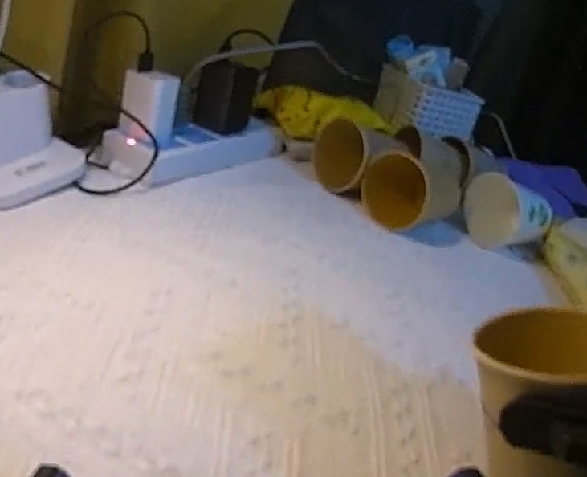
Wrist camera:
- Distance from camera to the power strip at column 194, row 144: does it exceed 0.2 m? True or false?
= true
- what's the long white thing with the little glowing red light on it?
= It's a power strip.
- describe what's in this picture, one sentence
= A table with a white patterned cloth holds several cups lying on their sides, a power strip with chargers plugged in and a small white basket, with another cup at the lower right by a dark gripper finger.
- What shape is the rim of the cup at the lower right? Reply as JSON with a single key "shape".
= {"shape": "round"}
